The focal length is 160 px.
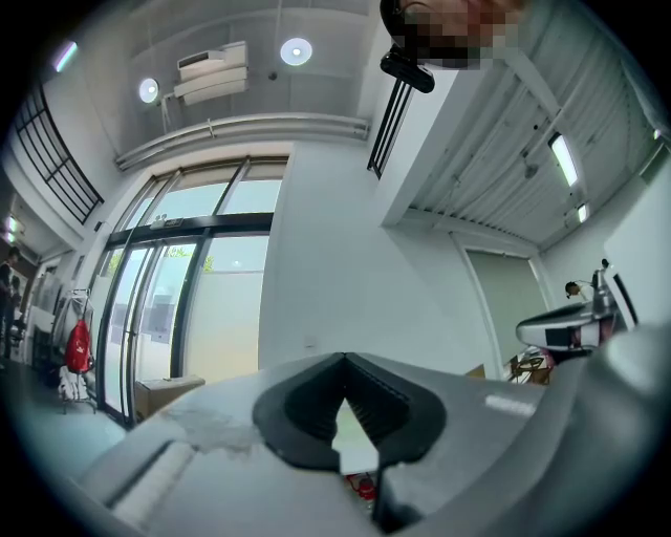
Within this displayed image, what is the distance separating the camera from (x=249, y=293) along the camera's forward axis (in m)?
1.44

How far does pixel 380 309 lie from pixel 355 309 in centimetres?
20.4

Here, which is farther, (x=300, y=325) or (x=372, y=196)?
(x=372, y=196)

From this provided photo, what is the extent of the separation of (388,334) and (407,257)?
80.2 cm

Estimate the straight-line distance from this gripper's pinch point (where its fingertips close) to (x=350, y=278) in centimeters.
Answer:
123.3

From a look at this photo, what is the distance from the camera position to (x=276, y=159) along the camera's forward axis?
2.64 meters

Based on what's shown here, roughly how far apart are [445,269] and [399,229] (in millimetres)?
680

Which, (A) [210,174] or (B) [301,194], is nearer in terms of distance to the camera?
(B) [301,194]

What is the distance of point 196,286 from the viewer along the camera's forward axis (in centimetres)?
137.4

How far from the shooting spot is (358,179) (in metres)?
2.04

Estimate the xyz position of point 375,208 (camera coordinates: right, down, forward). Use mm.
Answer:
(421, -760, 1772)

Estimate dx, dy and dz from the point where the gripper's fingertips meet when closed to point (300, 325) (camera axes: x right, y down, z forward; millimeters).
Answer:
(-301, 340, 998)

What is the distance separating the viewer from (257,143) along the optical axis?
7.556ft

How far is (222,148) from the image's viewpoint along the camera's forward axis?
221.5 cm

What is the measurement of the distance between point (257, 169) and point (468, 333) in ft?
13.33

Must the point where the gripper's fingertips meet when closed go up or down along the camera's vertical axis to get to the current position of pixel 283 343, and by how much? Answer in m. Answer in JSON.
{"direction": "down", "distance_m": 0.454}

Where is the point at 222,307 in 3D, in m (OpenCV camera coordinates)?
(-1.168, 0.355, 1.342)

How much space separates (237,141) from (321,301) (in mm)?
3527

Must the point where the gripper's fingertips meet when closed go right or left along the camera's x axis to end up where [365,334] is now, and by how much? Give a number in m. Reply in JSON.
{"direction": "right", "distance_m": 0.183}

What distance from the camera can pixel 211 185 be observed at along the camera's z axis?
213.9cm

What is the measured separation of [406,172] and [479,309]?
1.65 metres

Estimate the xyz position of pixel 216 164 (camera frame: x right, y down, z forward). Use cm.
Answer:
(-261.5, -229.0, 244.5)

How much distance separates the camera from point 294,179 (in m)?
1.85

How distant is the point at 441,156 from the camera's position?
1158 millimetres

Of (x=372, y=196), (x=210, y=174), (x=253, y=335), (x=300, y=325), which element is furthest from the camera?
(x=210, y=174)

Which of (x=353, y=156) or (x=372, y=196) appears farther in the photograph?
(x=353, y=156)

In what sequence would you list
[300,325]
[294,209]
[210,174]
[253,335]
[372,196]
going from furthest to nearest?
1. [210,174]
2. [372,196]
3. [294,209]
4. [253,335]
5. [300,325]
